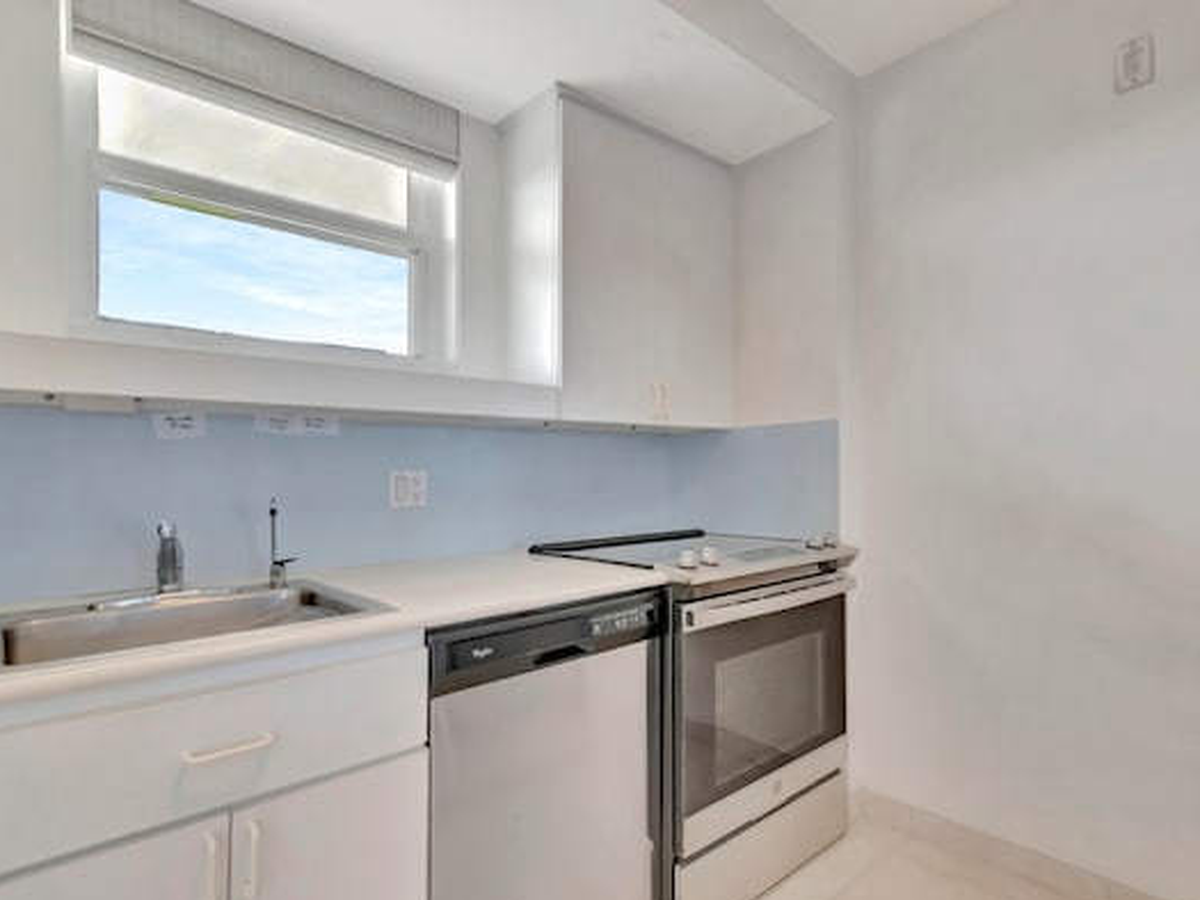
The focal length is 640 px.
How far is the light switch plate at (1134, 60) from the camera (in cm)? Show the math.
Edge pixels: (1134, 37), (1134, 90)
True size: about 14.4 cm
Apparent size = 90 - 37 = 53 px
Depth = focal length * true size / apparent size = 640 * 14.4 / 53 = 173.9 cm
